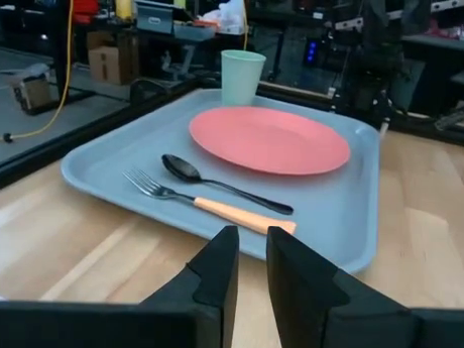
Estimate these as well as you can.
Operator: which way to nudge the arm for the spoon, left or right
Tell me briefly.
Robot: For the spoon, it's left.
Operator: What's the horizontal offset of the plate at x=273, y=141 from the tool tip in this view? Tell me briefly.
Robot: About 74 mm right.
Operator: What forward advance puts the fingertips level with the fork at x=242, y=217? Tell me briefly.
Robot: About 225 mm.
Operator: 600 mm forward along the gripper axis — would that still leave it short of the spoon? (Y/N)
Robot: N
